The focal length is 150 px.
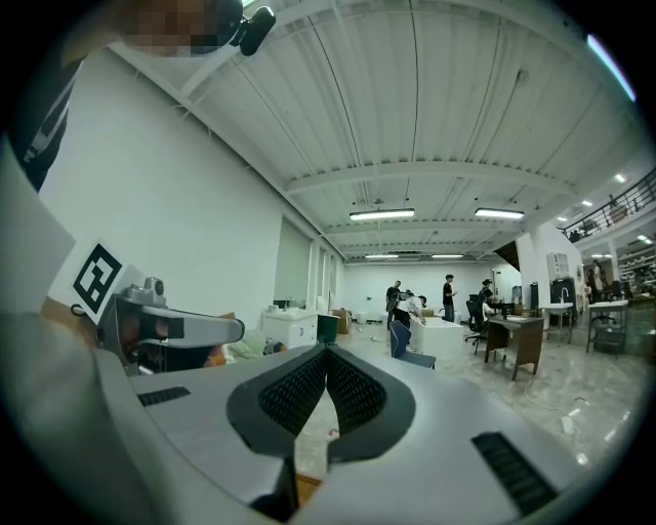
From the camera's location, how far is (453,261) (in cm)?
436.5

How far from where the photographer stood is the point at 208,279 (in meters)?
1.373

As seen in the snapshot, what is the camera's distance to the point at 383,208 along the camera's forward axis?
9.782ft

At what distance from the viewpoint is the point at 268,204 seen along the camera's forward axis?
225.6 cm

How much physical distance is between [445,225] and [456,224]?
0.296 meters

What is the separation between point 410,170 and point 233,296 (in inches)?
107.94

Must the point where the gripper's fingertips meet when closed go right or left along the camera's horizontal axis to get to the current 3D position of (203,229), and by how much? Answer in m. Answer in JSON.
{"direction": "left", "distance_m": 1.264}

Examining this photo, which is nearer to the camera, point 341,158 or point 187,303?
point 187,303

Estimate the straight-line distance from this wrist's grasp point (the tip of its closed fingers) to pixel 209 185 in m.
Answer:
1.995

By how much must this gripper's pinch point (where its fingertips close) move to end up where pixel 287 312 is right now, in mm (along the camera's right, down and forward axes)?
(-636, 637, 2251)

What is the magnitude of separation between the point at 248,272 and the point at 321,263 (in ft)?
9.119

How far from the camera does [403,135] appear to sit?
136.5 centimetres

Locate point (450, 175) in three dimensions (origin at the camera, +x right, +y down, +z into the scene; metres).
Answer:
(1.640, -1.245, 1.585)

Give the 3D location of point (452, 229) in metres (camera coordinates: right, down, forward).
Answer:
(2.964, -0.939, 3.076)

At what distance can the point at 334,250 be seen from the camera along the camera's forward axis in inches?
192.69

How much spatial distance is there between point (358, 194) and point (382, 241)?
234.3cm

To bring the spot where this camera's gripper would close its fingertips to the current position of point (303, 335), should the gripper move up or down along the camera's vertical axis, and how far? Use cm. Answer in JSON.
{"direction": "down", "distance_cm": 100.9}

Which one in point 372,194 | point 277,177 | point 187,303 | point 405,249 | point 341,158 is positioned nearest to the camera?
point 187,303

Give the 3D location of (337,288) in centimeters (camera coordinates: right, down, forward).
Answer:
(29.1, 63.0, 479.0)

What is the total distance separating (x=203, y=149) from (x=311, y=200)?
199.1 cm

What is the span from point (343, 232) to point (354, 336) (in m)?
2.755

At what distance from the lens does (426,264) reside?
456.2 centimetres

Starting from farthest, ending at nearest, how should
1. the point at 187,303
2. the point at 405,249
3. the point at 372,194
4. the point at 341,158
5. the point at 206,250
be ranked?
the point at 405,249 → the point at 372,194 → the point at 341,158 → the point at 206,250 → the point at 187,303

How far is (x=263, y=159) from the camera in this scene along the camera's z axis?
69.92 inches

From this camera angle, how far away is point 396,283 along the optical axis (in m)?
4.553

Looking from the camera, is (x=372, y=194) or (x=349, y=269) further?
(x=349, y=269)

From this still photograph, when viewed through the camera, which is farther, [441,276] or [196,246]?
[441,276]
